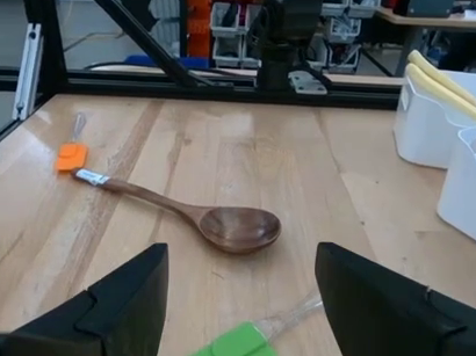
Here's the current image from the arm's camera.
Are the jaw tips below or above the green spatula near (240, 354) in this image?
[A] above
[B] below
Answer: A
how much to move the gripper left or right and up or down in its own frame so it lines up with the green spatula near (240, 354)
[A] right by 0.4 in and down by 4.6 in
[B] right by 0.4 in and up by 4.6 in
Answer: A
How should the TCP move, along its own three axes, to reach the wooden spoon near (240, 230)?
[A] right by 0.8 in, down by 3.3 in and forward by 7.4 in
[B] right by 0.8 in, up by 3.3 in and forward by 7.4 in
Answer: A
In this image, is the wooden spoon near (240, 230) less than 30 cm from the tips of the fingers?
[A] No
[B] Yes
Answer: B
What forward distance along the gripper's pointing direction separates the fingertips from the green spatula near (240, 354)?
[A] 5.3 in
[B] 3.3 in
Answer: B
